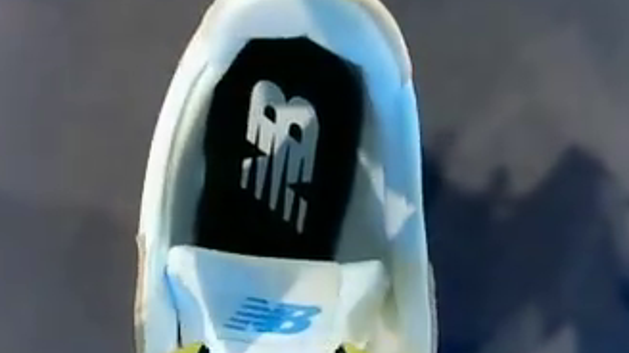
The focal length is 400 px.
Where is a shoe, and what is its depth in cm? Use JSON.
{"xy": [282, 229], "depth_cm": 16.7}
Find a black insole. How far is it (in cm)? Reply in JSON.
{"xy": [282, 129], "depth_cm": 15.9}
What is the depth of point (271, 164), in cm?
16.2
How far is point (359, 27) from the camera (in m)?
0.086
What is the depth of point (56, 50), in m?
0.193
